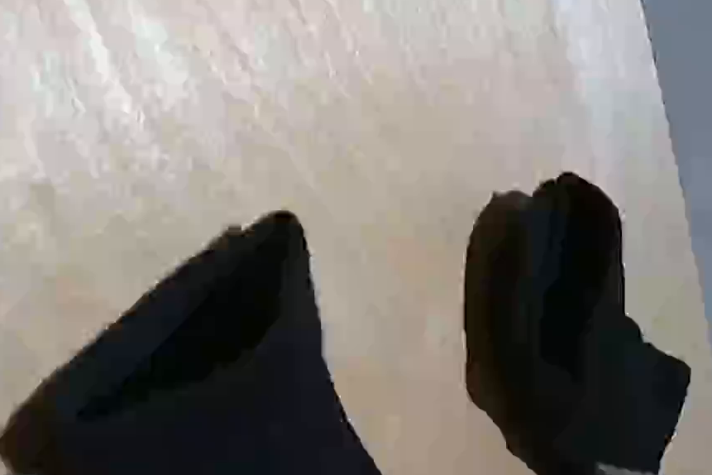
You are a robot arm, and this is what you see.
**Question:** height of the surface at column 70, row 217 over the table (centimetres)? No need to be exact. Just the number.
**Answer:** 0

